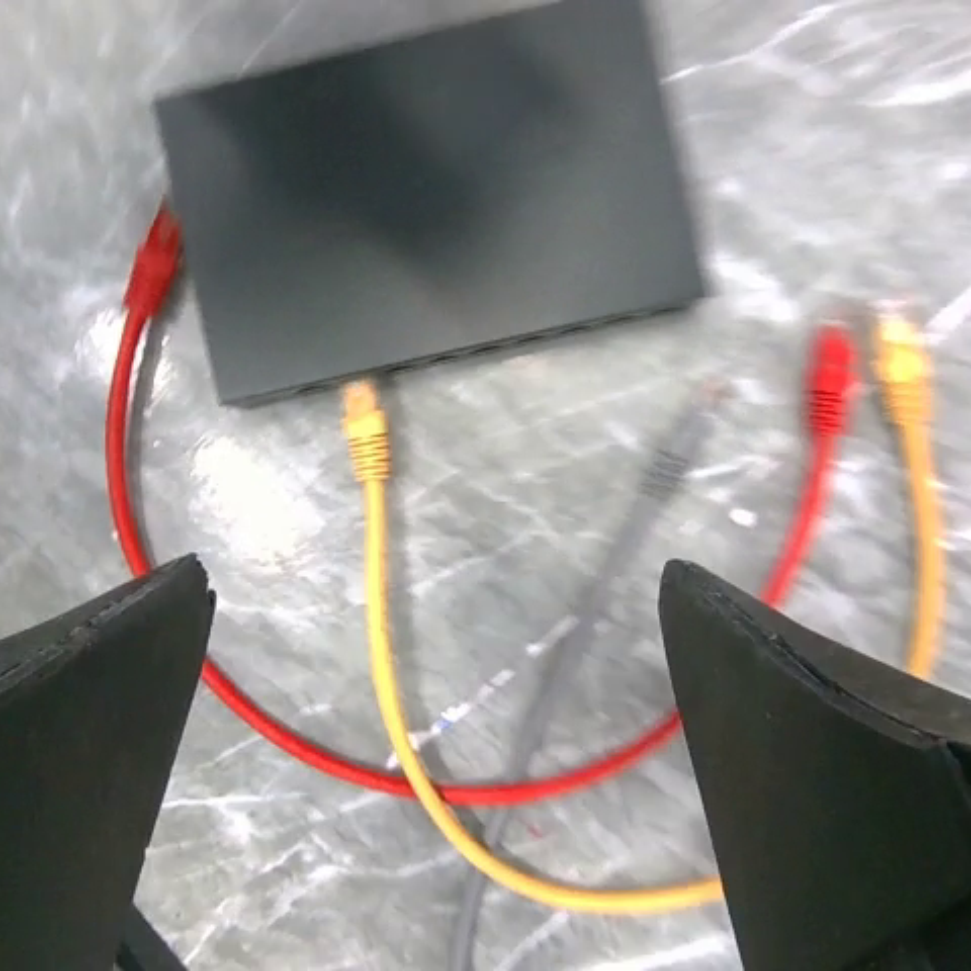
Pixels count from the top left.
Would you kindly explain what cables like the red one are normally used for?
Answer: They are normally used to connect devices to a wired computer network.
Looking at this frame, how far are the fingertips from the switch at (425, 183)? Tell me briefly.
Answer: Around 14.6 cm, I'd say.
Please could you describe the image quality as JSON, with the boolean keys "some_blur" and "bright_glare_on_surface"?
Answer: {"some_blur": true, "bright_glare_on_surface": true}
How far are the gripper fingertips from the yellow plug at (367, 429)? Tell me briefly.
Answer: About 11.5 cm from the yellow plug at (367, 429).
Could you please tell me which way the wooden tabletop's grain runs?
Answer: The surface isn't wooden; it's grey and marble-patterned.
